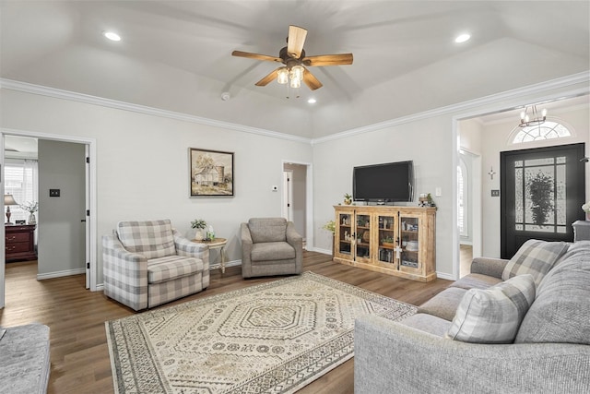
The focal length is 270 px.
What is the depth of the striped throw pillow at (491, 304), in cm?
107.8
